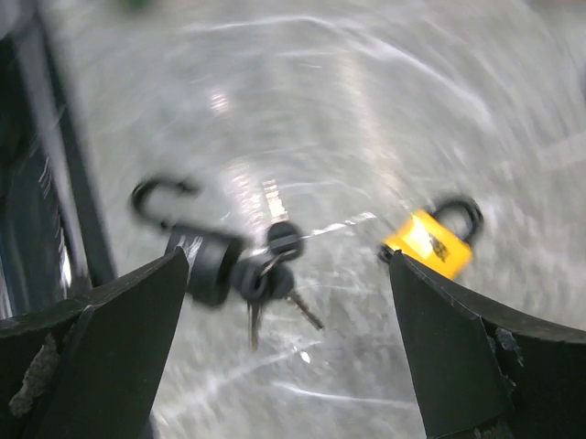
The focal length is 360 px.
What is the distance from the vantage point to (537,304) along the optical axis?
9.43 inches

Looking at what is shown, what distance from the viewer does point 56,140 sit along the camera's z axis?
318 mm

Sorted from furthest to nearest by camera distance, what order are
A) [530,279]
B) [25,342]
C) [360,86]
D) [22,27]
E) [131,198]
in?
[22,27]
[131,198]
[360,86]
[530,279]
[25,342]

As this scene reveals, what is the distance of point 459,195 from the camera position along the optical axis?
0.829ft

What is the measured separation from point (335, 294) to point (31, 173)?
286 millimetres

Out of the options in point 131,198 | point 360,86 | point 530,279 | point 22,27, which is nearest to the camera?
point 530,279

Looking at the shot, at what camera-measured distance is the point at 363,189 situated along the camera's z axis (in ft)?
0.869

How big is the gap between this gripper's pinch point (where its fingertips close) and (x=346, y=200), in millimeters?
128

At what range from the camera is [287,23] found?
0.930 ft

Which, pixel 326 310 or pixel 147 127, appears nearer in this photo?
pixel 326 310

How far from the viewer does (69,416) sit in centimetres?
7.7

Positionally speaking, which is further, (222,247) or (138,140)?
(138,140)

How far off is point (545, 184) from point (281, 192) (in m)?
0.184

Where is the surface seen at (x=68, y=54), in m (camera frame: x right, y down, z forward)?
(-0.207, -0.146, 0.319)

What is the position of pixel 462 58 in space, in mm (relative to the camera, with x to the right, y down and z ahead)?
(118, -115, 258)

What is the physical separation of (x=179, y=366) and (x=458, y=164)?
0.260 metres

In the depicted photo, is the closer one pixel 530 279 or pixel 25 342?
pixel 25 342

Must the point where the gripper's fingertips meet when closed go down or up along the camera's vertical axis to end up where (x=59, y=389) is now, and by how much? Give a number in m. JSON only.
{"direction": "down", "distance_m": 0.017}

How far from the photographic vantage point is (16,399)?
0.209ft

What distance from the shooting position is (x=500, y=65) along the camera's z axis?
253 mm

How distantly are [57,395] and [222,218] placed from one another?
213 mm

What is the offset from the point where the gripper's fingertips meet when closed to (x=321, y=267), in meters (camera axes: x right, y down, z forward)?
(0.022, 0.018, 0.117)

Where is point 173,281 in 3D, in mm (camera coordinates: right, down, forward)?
(-47, 24, 135)

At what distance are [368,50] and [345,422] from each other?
0.275 metres

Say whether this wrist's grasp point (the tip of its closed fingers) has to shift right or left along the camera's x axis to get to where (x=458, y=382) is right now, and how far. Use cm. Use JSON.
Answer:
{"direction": "right", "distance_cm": 4.3}

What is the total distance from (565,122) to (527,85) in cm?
3.5

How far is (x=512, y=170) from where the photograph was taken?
247 mm
